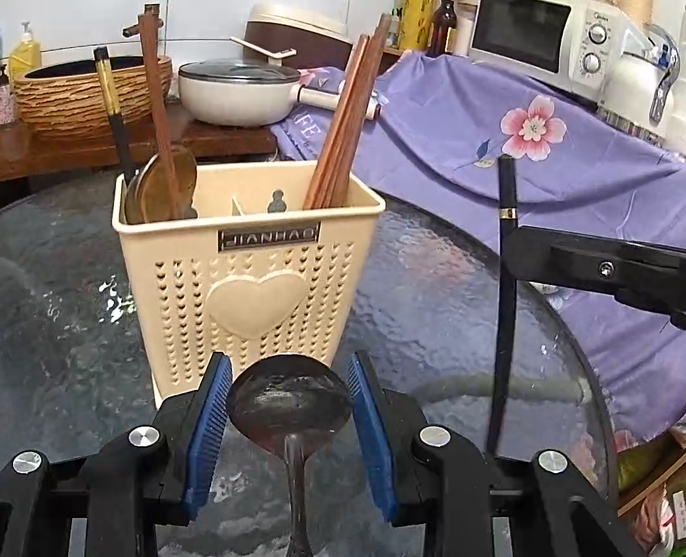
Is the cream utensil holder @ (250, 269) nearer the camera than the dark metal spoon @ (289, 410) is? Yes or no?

no

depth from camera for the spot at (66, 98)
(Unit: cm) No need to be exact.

about 57 cm

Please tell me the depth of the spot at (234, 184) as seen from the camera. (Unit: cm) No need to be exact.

about 24 cm

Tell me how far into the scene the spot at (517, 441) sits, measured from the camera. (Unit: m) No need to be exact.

about 0.29 m

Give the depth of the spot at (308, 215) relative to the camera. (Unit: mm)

about 196 mm

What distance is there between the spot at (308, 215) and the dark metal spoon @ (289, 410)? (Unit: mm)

about 108 mm

